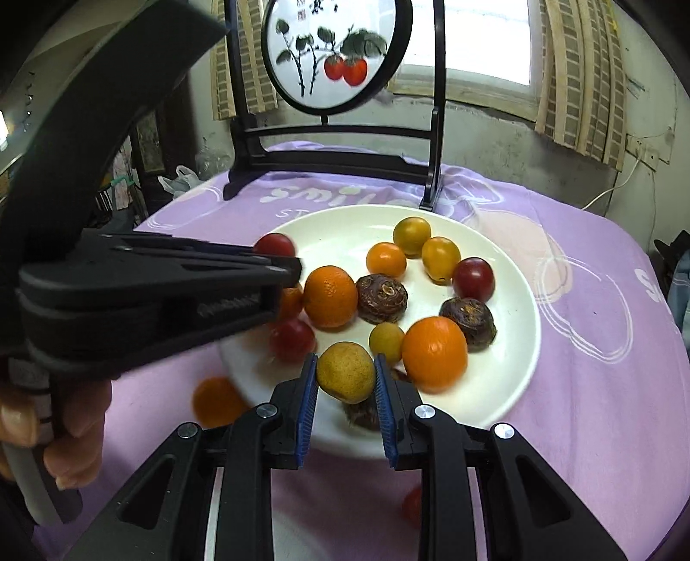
Is the sign of range_to(the yellow fruit at (346, 373)) minus range_to(the red tomato at (293, 339)) negative or positive? -> negative
A robot reported the red tomato at (293, 339) as the more distant object compared with the yellow fruit at (346, 373). Was that report accurate? -> yes
